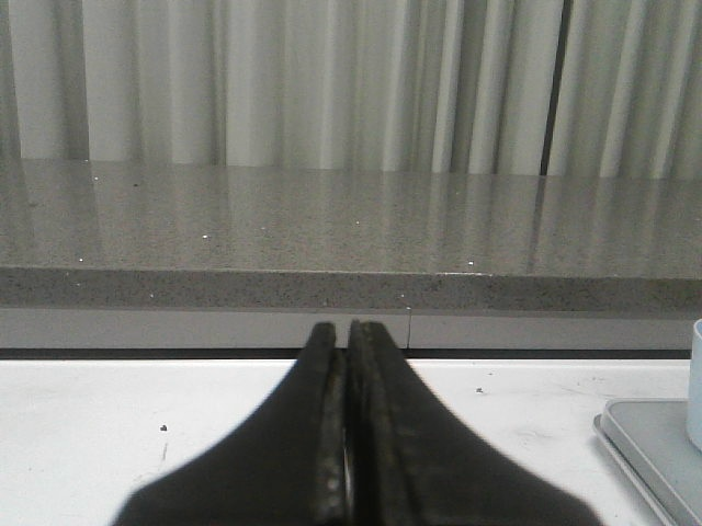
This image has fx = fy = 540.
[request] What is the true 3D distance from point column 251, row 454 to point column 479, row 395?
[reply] 46.8 centimetres
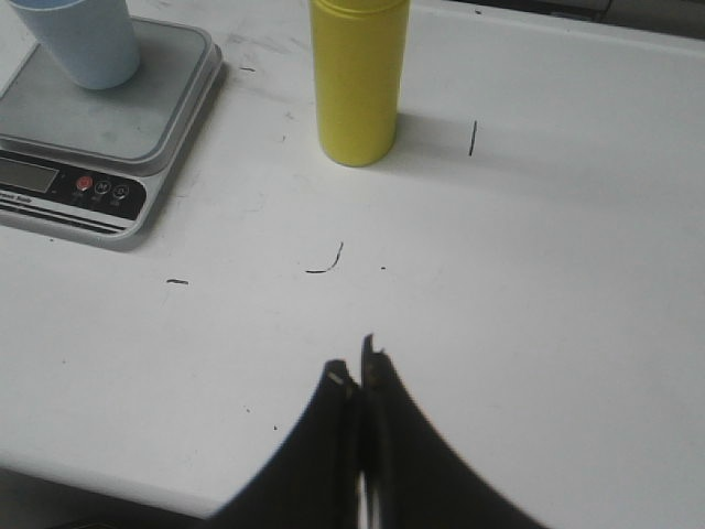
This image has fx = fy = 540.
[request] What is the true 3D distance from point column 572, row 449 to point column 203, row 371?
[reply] 23.9 centimetres
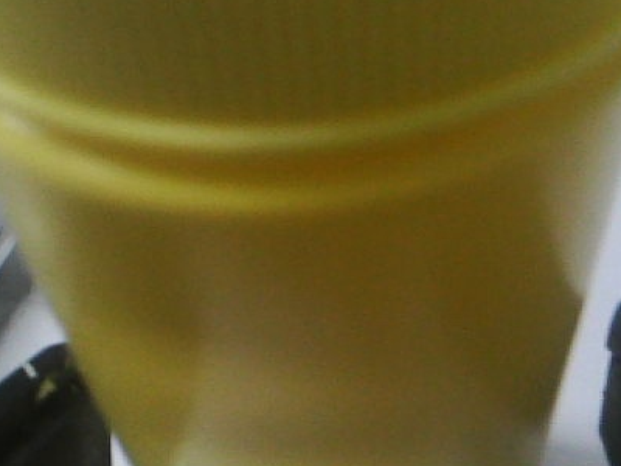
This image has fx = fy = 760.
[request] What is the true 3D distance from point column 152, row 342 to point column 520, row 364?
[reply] 5.6 centimetres
